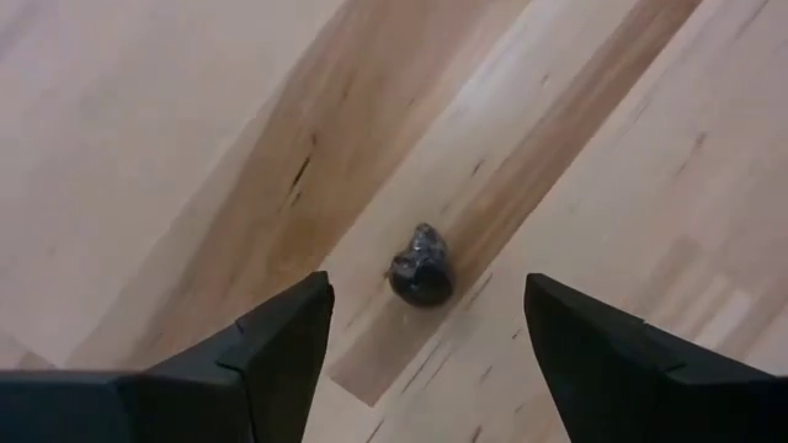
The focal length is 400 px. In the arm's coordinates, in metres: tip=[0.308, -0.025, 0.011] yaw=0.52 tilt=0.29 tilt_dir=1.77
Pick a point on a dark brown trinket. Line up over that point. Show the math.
Dark brown trinket: pixel (421, 266)
Where the gripper would land: (424, 282)
Error right in the image ≈ -0.001 m
Error up in the image ≈ 0.005 m
Image right, in the arm's axes = (cos(yaw), sin(yaw)) = (cos(0.52), sin(0.52)) = (0.868, 0.497)
Image up, in the arm's axes = (-sin(yaw), cos(yaw)) = (-0.497, 0.868)
Move = error right × image right + error up × image up = -0.001 × (0.868, 0.497) + 0.005 × (-0.497, 0.868) = (-0.003, 0.004) m
Target = tip + move = (0.308, -0.025) + (-0.003, 0.004) = (0.305, -0.021) m
Distance to move = √((-0.003)² + 0.004²) = 0.005 m
Lined up to begin with (within 0.02 m)? 0.005 < 0.02, so yes
